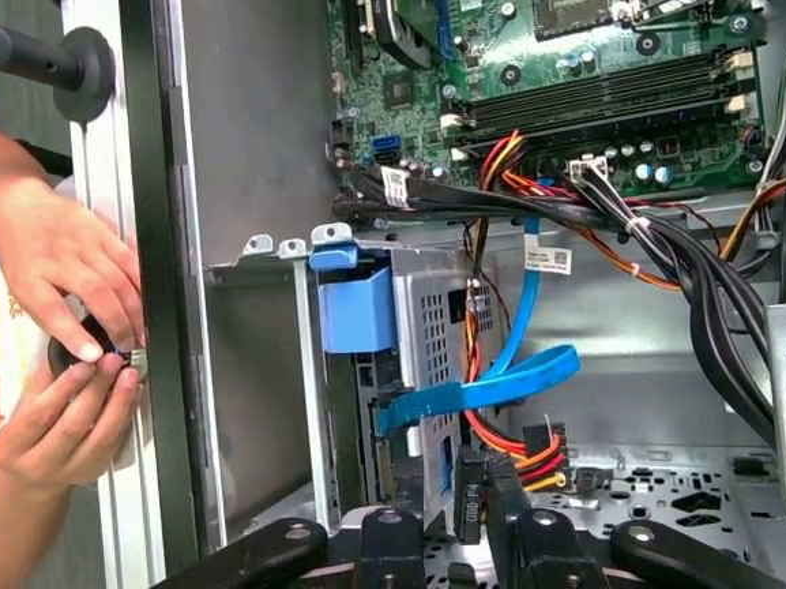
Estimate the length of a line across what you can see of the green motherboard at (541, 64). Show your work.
Physical size ~ 24.5 cm
Endpoints: (333, 64), (755, 64)
Apparent size = 755 - 333 = 422 px
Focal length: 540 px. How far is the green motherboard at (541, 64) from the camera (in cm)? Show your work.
Distance = focal length * physical size / apparent size = 540 * 24.5 / 422 = 31.4 cm
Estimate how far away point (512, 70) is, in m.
0.313
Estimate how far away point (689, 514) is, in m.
0.242
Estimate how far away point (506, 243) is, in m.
0.337
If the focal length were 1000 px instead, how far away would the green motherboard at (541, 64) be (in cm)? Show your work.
Distance = focal length * physical size / apparent size = 1000 * 24.5 / 422 = 58.1 cm
